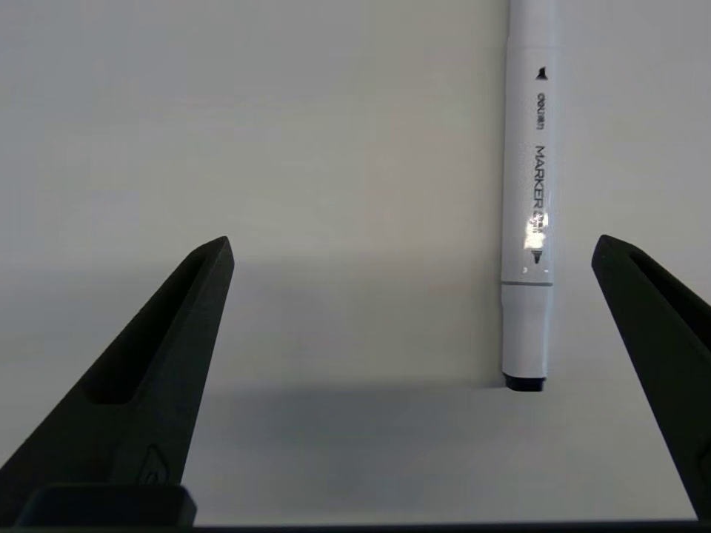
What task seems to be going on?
Probably picking up the marker.

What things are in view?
A white marker with a black end lies on a plain whitish surface, between two dark gripper fingers.

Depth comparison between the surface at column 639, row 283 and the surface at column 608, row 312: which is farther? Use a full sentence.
Of the pair the surface at column 639, row 283 and the surface at column 608, row 312, the one farther out is the surface at column 608, row 312.

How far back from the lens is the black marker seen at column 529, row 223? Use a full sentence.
Relative to the camera, the black marker seen at column 529, row 223 sits at a depth of 16.8 cm.

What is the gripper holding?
Nothing; its fingers are open.

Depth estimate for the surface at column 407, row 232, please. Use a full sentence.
From the lens, the surface at column 407, row 232 is about 18.0 cm away.

